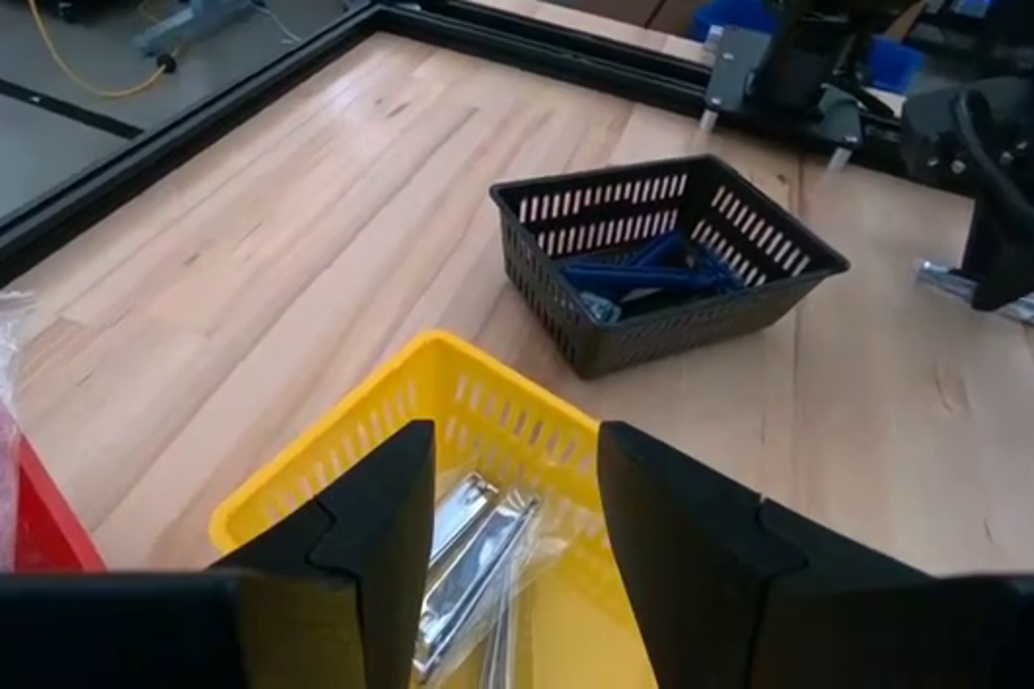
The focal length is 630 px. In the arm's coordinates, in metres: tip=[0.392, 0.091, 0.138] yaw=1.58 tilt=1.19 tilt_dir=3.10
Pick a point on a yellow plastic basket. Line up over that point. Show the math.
Yellow plastic basket: at (478, 407)
Going straight down, the gripper lands: below the image
Gap right in the image ~ 0.007 m
Gap up in the image ~ 0.099 m
Image right, in the arm's axes = (cos(yaw), sin(yaw)) = (cos(1.58), sin(1.58)) = (-0.009, 1.000)
Image up, in the arm's axes = (-sin(yaw), cos(yaw)) = (-1.000, -0.009)
Move = gap right * image right + gap up * image up = 0.007 * (-0.009, 1.000) + 0.099 * (-1.000, -0.009) = (-0.099, 0.006) m
Target = tip + move = (0.392, 0.091) + (-0.099, 0.006) = (0.293, 0.097) m
Distance to move = sqrt((-0.099)**2 + 0.006**2) = 0.099 m
Lined up already (within 0.02 m)? 0.099 >= 0.02, so no
